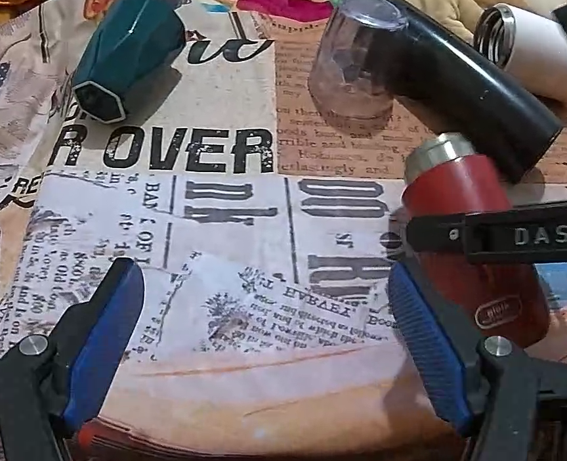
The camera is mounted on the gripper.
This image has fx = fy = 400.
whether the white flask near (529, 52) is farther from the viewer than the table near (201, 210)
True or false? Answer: True
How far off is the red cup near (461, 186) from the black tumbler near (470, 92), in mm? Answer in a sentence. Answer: The segment joining the black tumbler near (470, 92) and the red cup near (461, 186) has a length of 120mm.
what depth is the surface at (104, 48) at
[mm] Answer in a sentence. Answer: The camera sees the surface at (104, 48) at a depth of 240mm.
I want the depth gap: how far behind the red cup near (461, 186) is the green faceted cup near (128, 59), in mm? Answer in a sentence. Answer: The offset in depth of the green faceted cup near (128, 59) relative to the red cup near (461, 186) is 46mm.
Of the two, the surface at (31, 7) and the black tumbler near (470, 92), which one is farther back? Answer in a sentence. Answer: Of the surface at (31, 7) and the black tumbler near (470, 92), the more distant from the viewpoint is the surface at (31, 7).
